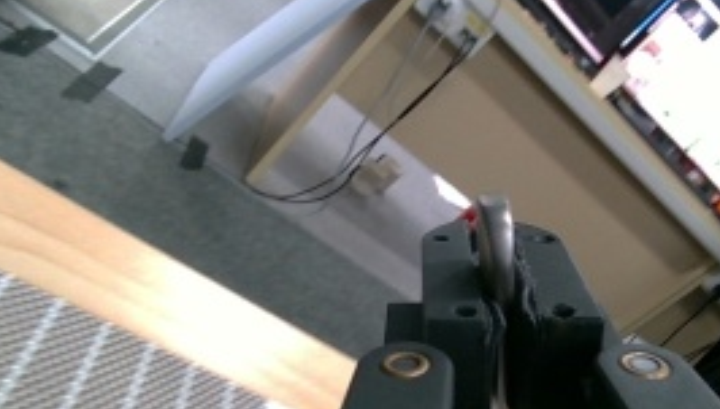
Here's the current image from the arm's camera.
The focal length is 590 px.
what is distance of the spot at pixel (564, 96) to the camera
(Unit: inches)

52.8 in

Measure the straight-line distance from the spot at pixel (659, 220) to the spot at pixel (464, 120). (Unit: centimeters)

64.1 cm

